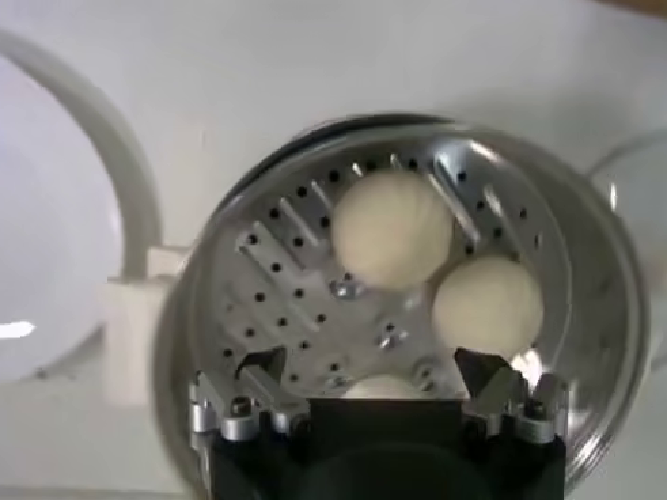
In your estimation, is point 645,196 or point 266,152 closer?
point 266,152

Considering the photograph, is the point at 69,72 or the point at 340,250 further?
the point at 69,72

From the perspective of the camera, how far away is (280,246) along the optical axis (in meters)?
0.303

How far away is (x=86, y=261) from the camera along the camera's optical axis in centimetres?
42.4

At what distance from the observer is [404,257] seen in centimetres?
25.8

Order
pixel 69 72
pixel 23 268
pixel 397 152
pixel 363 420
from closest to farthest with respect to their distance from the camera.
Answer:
pixel 363 420
pixel 397 152
pixel 69 72
pixel 23 268

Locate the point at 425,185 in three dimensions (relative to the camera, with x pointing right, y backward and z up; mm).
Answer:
(58, -274, 40)

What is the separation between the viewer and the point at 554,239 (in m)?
0.316

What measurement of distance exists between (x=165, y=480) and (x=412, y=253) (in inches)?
17.84

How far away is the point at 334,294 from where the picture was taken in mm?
316

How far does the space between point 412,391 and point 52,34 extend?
410 mm

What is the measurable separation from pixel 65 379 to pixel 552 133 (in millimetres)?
567

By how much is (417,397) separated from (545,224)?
0.156 m

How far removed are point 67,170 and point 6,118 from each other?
60 millimetres

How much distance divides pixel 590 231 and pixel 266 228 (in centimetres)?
20.8

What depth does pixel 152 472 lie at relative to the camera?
52.4cm

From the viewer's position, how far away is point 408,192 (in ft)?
0.864

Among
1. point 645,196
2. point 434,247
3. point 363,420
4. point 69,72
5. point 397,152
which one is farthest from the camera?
point 645,196

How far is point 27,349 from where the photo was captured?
1.458 feet

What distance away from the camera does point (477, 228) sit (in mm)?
311

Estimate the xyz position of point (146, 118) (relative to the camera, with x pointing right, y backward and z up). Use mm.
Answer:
(-167, -405, 117)

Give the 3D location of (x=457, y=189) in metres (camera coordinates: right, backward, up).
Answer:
(0.085, -0.300, 0.041)
